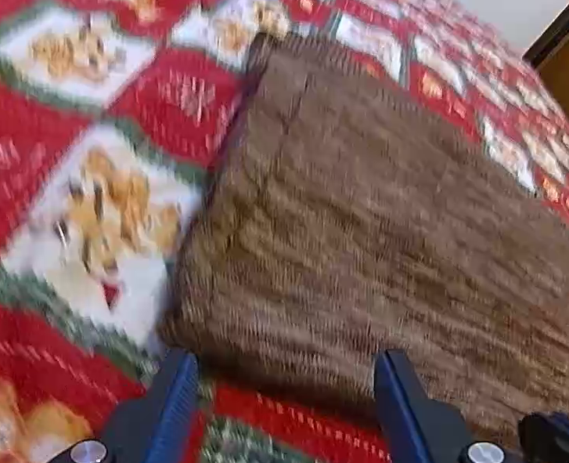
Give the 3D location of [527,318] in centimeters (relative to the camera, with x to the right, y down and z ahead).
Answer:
(14.8, 5.3, 26.1)

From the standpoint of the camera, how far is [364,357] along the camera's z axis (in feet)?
0.585

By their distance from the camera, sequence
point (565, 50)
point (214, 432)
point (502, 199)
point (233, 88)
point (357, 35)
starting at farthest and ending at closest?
point (565, 50) → point (357, 35) → point (502, 199) → point (233, 88) → point (214, 432)

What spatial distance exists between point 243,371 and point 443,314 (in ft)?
0.380

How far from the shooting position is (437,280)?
23.3 centimetres

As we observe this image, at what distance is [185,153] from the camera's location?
0.208 metres

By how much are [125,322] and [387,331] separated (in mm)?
108

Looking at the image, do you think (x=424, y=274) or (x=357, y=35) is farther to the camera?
(x=357, y=35)

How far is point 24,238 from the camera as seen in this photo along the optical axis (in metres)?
0.140

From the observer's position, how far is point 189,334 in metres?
0.147

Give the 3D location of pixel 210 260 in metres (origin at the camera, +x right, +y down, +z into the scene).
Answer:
(-0.026, 0.010, 0.167)

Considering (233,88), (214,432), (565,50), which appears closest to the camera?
(214,432)

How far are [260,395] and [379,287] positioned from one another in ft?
0.267

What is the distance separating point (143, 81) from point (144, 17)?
0.253 ft

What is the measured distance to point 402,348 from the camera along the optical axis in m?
0.192

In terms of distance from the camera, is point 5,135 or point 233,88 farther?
point 233,88

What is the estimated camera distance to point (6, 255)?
5.25 inches

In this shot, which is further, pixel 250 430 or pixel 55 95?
pixel 55 95

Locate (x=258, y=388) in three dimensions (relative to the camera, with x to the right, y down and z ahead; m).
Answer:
(-0.008, 0.052, 0.152)

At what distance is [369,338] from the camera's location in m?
0.186

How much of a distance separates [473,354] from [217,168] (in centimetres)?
15.0

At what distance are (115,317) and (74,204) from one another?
0.154ft

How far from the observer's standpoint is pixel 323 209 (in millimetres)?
216
